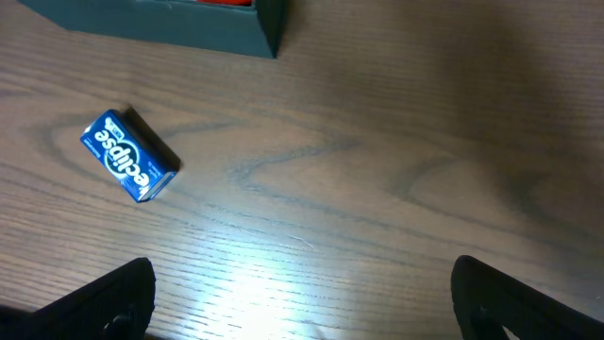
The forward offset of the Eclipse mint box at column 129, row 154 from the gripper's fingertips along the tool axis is 16.1 cm.
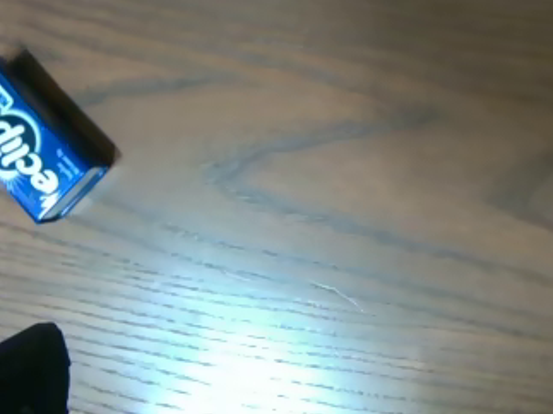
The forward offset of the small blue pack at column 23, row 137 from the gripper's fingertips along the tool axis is 16.1 cm.
